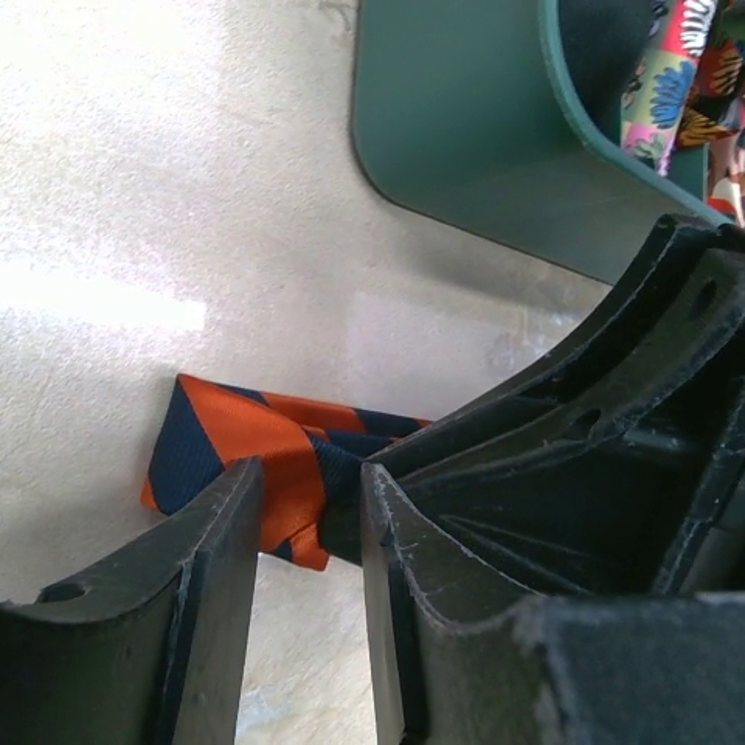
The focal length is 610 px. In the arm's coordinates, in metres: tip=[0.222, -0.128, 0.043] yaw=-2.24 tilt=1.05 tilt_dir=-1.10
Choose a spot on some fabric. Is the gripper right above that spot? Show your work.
Fabric: at (311, 443)
Going straight down, the gripper lands at: (291, 474)
Error right in the image ≈ 0.004 m
Error up in the image ≈ 0.008 m
Image right, in the arm's axes = (cos(yaw), sin(yaw)) = (cos(-2.24), sin(-2.24)) = (-0.620, -0.784)
Image up, in the arm's axes = (-sin(yaw), cos(yaw)) = (0.784, -0.620)
Move = error right × image right + error up × image up = 0.004 × (-0.620, -0.784) + 0.008 × (0.784, -0.620) = (0.004, -0.008) m
Goal = tip + move = (0.222, -0.128) + (0.004, -0.008) = (0.226, -0.136) m
Length of the move = √(0.004² + (-0.008)²) = 0.009 m
Lined up (within 0.02 m)? 0.009 < 0.02, so yes
